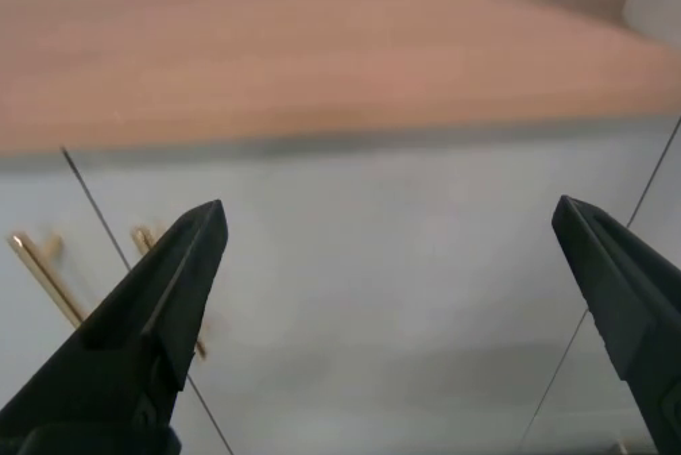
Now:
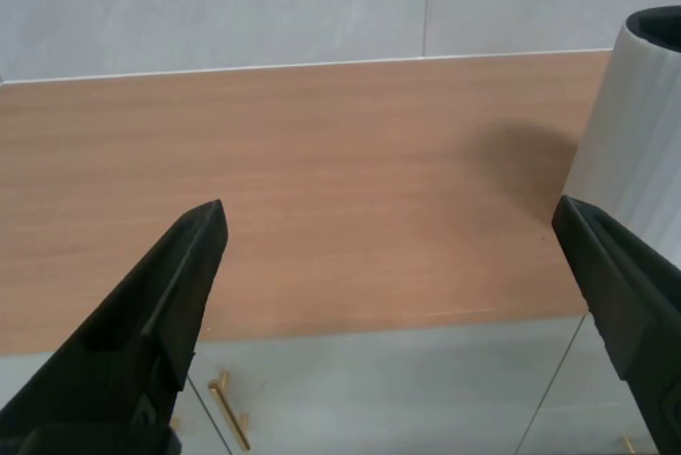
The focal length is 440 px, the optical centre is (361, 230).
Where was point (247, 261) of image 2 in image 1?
[196, 55]
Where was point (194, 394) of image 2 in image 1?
[123, 257]
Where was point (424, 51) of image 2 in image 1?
out of view
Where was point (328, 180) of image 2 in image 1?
[316, 4]
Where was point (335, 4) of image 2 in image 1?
out of view
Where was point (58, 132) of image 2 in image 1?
out of view
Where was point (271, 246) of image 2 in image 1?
[233, 44]
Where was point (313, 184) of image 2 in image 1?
[296, 6]
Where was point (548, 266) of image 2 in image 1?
[627, 54]
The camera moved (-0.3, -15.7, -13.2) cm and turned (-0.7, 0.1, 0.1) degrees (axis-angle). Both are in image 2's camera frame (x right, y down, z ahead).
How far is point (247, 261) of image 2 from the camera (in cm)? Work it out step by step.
Match in image 1: (196, 55)
Lens distortion: small
Without the rotation = (196, 55) rotated by (0.7, -0.1, -0.1) degrees = (194, 49)
Disparity in y = 49 − 261 = -212 px
Pixels from centre = 49 − 230 = -181 px
Depth = (focal length × move down − pixels from centre × move ahead) ÷ disparity = (440 × (-15.7) − (-181) × (-13.2)) ÷ (-212) = (-6908 − 2389.2) ÷ (-212) = -9297.2 ÷ (-212) = 43.9 cm
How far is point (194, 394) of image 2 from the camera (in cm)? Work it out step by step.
Match in image 1: (123, 257)
Lens distortion: small
Without the rotation = (123, 257) rotated by (0.7, -0.1, -0.1) degrees = (122, 252)
Disparity in y = 252 − 394 = -142 px
Pixels from centre = 252 − 230 = 22 px
Depth = (focal length × move down − pixels from centre × move ahead) ÷ disparity = (440 × (-15.7) − 22 × (-13.2)) ÷ (-142) = (-6908 − (-290.4)) ÷ (-142) = -6617.6 ÷ (-142) = 46.6 cm
